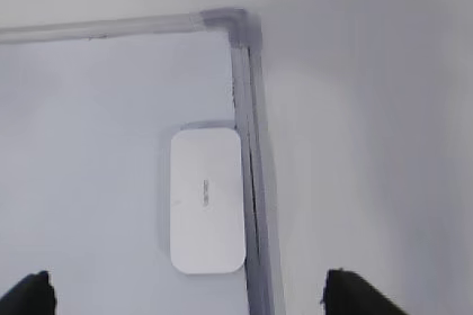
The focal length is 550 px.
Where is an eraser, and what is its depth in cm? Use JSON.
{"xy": [207, 216], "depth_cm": 47.2}
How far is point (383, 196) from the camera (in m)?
0.49
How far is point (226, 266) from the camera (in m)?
0.46
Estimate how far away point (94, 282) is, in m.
0.48
